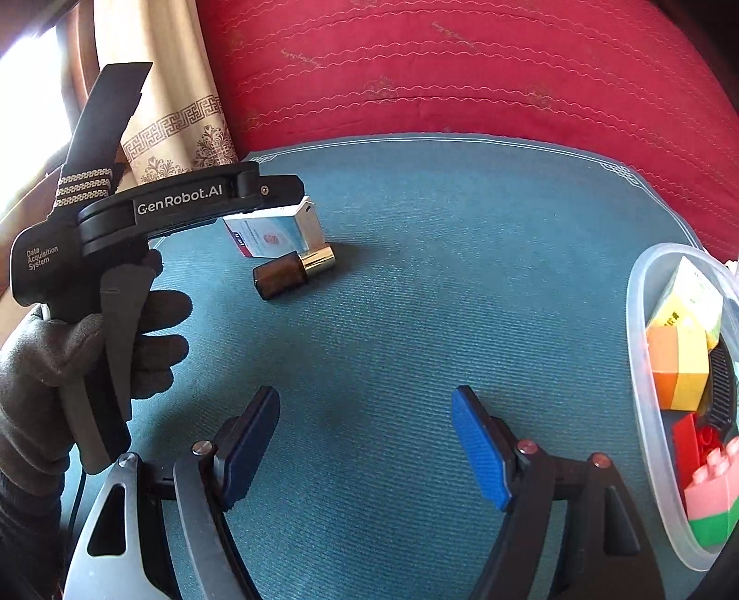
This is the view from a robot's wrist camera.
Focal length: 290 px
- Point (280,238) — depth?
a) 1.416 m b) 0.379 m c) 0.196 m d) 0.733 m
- c
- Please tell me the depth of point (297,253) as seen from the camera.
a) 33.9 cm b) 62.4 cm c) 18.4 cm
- c
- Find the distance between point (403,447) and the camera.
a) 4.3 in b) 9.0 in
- a
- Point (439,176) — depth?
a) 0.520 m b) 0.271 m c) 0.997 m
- b
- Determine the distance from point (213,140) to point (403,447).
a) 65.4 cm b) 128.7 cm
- a
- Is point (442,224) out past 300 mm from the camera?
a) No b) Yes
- a
